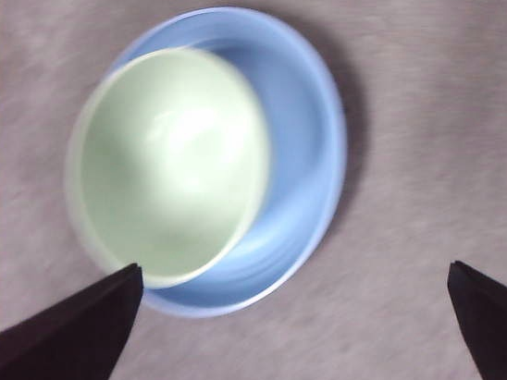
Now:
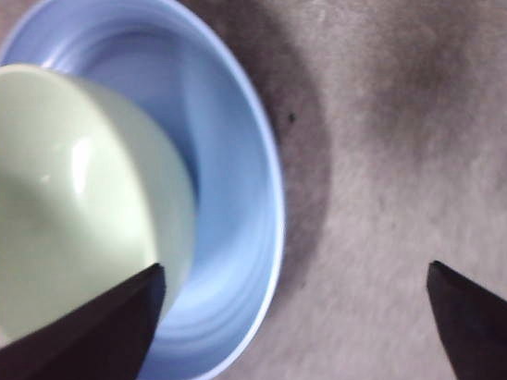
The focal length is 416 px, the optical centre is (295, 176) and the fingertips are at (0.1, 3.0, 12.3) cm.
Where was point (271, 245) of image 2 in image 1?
[322, 202]
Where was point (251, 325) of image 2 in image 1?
[292, 265]
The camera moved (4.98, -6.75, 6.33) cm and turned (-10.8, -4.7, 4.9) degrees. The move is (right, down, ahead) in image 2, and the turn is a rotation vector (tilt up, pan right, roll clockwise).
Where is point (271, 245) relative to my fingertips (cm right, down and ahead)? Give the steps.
In image 1: (322, 202)
Lens distortion: small
With the camera's turn undone = (322, 202) rotated by (10.8, 4.7, -4.9) degrees = (356, 119)
Parallax in y = 119 - 245 = -126 px
Pixels from centre = 119 - 176 = -57 px
Depth = (focal length * move down - pixels from centre * move ahead) / parallax = (416 * (-6.75) - (-57) * 6.33) / (-126) = (-2808 - (-360.81)) / (-126) = -2447.19 / (-126) = 19.4 cm
Right of the camera = (x - centre x) * depth / focal length = (271 - 295) * 19.4 / 416 = -1.1 cm
Down from the camera = (y - centre y) * depth / focal length = (245 - 176) * 19.4 / 416 = 3.2 cm
Offset = (right, down, depth) - fingertips = (-1.1, 3.2, 19.4) - (0.1, 3.0, 12.3) = (-1.2, 0.2, 7.1) cm
Between the fingers? no
